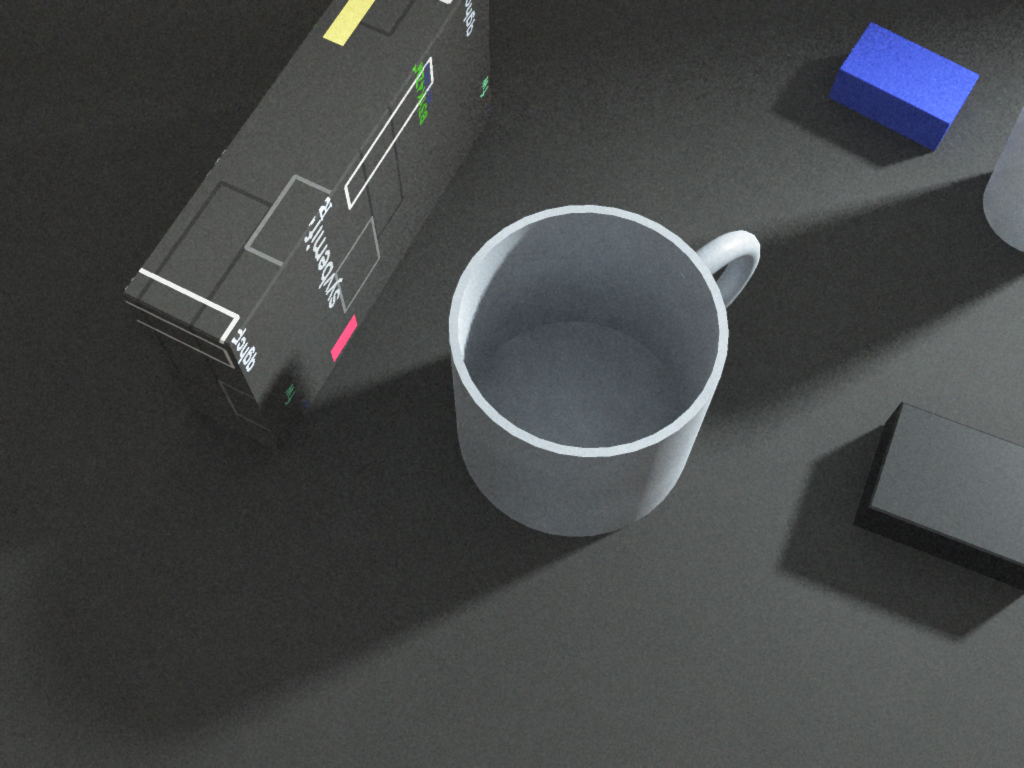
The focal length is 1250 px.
For pixel x=289, y=32 versus the box near x=314, y=208, the deeper object is pixel x=289, y=32.
A straight line from pixel x=197, y=679 to the mug near x=588, y=362 would be 19 centimetres long.
Pixel x=622, y=516 appears at a camera distance of 46 centimetres.
By my estimate, pixel x=923, y=522 is 45 centimetres from the camera.
The block near x=902, y=85 sits 53 centimetres from the camera.
The mug near x=588, y=362 lies at roughly 50 centimetres from the camera.
Pixel x=495, y=60 has a depth from the camera of 56 centimetres.
